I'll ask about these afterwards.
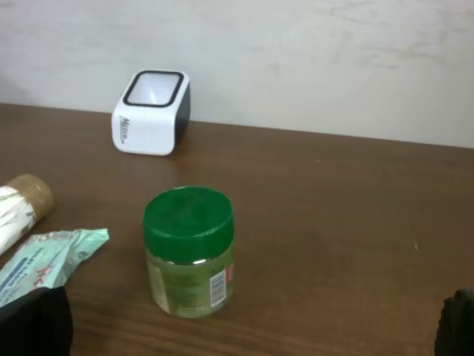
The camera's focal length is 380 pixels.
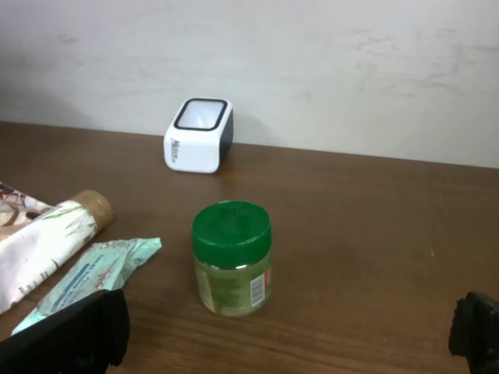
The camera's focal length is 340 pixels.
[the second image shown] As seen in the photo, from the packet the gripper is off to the right.
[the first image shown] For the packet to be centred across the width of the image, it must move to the right.
